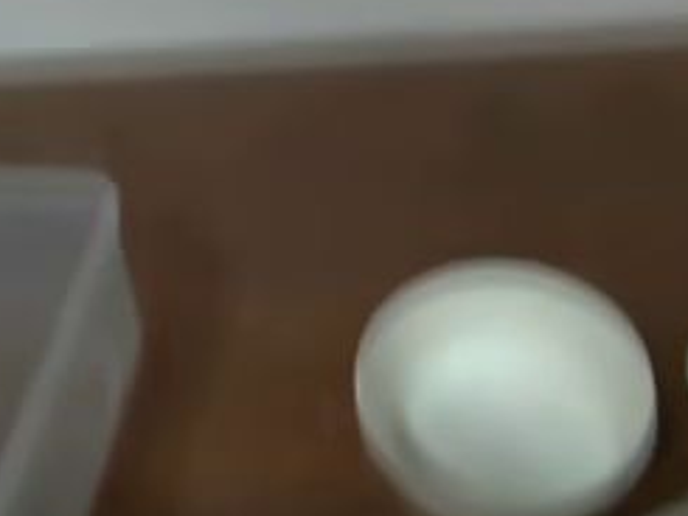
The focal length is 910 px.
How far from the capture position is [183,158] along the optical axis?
22.55 inches

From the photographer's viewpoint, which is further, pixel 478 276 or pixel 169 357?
pixel 169 357

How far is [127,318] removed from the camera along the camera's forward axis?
0.447m

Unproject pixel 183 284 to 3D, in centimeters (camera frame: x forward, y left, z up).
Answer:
(49.8, 8.9, -1.4)

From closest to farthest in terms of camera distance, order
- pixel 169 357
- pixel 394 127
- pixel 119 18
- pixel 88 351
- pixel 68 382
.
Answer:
1. pixel 68 382
2. pixel 88 351
3. pixel 169 357
4. pixel 394 127
5. pixel 119 18

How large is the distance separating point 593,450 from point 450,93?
0.264 m

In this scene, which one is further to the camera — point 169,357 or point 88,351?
point 169,357

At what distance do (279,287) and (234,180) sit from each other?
94 millimetres

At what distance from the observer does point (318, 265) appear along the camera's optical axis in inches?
19.61

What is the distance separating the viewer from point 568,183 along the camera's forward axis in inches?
20.54

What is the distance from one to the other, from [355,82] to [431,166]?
0.327 ft

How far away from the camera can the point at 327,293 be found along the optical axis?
0.485 metres

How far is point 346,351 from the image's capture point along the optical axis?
1.500 feet

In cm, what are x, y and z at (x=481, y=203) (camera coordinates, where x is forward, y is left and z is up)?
(51.8, -7.6, 3.1)

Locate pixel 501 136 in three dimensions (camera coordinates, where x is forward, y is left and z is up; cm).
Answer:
(55.6, -9.3, 7.4)

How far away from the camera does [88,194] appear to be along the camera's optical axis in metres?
0.404

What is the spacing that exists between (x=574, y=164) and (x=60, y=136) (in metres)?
0.333

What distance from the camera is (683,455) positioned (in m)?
0.403

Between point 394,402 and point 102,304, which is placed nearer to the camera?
point 102,304

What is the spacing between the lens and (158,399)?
0.448m

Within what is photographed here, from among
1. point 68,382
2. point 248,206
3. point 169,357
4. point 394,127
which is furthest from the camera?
point 394,127

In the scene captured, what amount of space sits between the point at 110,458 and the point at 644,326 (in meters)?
0.260

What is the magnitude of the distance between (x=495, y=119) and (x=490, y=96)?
0.90 inches
